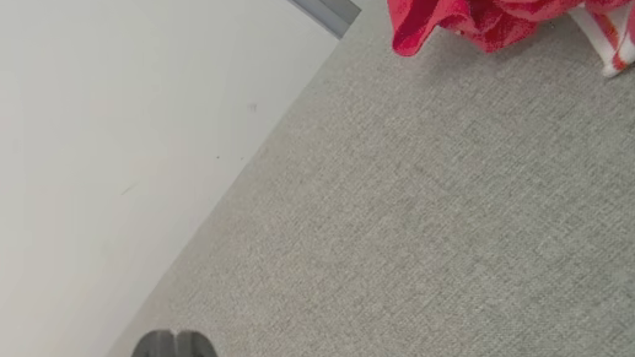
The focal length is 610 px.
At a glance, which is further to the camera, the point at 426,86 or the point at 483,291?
the point at 426,86

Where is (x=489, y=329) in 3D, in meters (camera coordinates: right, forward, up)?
(0.052, 0.198, -0.047)

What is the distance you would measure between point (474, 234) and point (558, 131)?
0.135 ft

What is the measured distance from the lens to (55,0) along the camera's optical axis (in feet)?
1.847

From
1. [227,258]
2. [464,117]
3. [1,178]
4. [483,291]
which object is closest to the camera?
[483,291]

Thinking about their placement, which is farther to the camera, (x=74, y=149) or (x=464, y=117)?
(x=74, y=149)

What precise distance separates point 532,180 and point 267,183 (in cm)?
19.4

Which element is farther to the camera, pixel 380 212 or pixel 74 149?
pixel 74 149

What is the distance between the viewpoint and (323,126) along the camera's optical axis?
36.6cm

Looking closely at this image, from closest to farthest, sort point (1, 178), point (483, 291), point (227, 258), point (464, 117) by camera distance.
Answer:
point (483, 291) → point (464, 117) → point (227, 258) → point (1, 178)

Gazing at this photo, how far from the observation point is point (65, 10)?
1.863 ft

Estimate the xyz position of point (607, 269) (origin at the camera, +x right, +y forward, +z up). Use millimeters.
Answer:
(77, 185, -26)

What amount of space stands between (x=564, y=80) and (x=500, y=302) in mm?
82

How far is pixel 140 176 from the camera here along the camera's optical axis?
2.049ft

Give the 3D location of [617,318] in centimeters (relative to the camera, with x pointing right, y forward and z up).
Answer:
(7.7, 17.5, -3.7)

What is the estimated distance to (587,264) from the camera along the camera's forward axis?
18.9cm

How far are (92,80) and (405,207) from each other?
427mm

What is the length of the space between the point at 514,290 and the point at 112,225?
1.665 feet

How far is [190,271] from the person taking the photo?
0.414 m

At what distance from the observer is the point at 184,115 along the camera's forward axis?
627mm

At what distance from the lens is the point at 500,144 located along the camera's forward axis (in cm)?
24.4

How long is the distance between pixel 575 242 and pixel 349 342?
89 millimetres

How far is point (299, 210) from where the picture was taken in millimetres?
337
